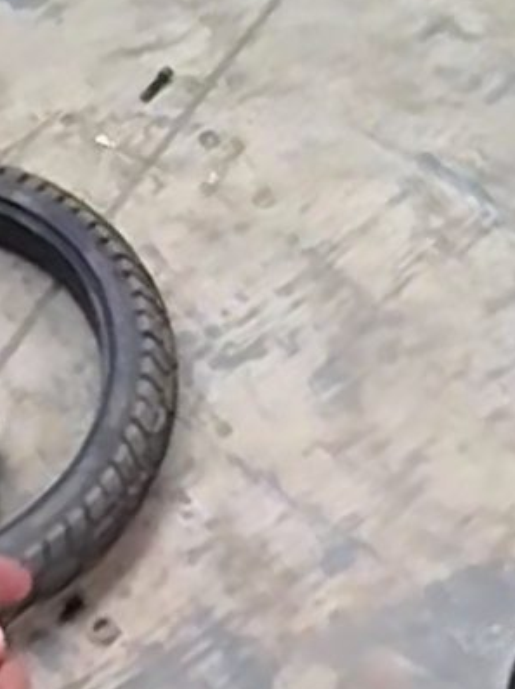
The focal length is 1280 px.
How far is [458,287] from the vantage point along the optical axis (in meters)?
0.979

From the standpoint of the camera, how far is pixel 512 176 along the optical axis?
41.19 inches

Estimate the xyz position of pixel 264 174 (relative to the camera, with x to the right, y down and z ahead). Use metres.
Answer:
(0.006, -0.136, 1.022)

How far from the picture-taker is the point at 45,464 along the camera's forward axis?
0.880 metres

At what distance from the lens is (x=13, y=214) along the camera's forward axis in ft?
3.012

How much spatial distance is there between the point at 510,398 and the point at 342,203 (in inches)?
7.96

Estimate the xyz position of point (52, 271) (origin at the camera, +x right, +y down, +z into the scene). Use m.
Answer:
(-0.151, -0.053, 0.939)

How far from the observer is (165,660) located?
811 millimetres

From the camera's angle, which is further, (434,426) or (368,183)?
(368,183)

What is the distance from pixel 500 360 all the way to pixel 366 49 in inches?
12.61

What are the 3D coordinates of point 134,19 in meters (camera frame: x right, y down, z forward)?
(-0.106, -0.281, 1.091)

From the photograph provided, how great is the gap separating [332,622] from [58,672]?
174 millimetres

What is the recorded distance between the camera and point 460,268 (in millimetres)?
989

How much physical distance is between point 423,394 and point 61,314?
10.43 inches

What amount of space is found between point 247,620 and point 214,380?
17.1 cm

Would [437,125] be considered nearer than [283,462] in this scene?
No

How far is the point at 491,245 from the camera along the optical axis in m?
1.004

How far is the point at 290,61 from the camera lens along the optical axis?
3.565 feet

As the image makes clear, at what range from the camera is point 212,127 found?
41.03 inches

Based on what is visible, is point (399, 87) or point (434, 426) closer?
point (434, 426)

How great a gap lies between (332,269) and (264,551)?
9.14 inches
